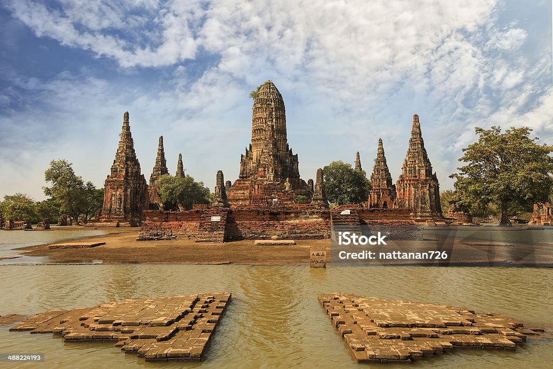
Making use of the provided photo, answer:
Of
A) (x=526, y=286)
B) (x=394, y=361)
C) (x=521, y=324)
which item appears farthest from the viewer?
(x=526, y=286)

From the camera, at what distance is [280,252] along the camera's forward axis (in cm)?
1288

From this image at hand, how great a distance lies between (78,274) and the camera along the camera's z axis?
8.87m

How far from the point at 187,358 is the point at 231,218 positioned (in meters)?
14.3

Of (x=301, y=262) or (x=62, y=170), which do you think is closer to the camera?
(x=301, y=262)

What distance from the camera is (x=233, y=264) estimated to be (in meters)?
10.2

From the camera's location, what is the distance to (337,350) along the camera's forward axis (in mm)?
4352

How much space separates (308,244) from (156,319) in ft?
35.9

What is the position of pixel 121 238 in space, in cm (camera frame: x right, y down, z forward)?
(-858, 298, 2053)

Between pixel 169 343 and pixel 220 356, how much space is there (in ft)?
1.99

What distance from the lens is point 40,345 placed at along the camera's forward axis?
4.48m

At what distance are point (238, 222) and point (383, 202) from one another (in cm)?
3778

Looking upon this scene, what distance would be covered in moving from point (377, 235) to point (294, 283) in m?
10.3

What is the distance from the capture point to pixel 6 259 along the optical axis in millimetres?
11453

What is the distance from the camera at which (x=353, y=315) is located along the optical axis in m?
5.22

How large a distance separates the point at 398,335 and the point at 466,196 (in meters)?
21.9

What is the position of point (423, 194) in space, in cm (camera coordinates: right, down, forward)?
(1564, 109, 3966)

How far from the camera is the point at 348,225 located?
1714cm

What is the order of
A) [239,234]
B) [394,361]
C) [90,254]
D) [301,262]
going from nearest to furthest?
[394,361], [301,262], [90,254], [239,234]

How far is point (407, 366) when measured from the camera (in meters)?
3.91

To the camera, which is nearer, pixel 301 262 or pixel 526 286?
pixel 526 286

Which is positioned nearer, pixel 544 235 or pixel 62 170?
pixel 544 235

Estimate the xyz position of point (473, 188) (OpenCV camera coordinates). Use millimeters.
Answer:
(11940, 229, 22484)
